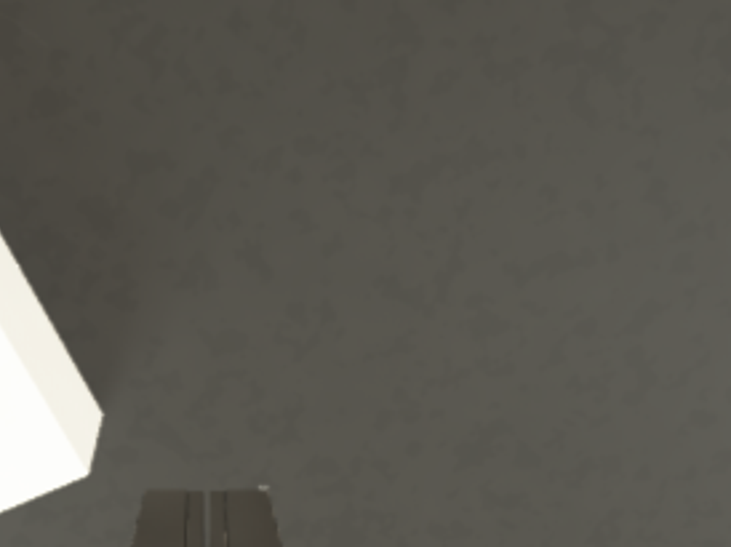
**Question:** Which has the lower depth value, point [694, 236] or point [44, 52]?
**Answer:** point [44, 52]

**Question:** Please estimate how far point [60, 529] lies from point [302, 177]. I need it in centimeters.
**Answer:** 10

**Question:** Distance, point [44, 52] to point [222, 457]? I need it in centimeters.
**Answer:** 10

